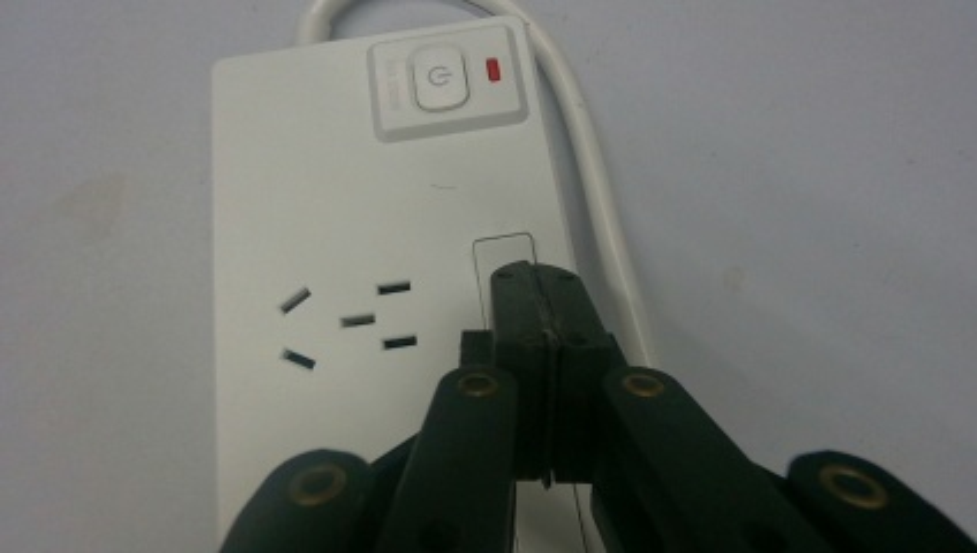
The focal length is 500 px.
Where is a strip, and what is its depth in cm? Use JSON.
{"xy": [346, 197], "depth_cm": 12.1}
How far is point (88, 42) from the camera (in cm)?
16.5
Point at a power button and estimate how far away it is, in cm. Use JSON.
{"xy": [438, 79], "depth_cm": 12.5}
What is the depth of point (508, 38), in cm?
12.8
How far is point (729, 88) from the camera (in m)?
0.151
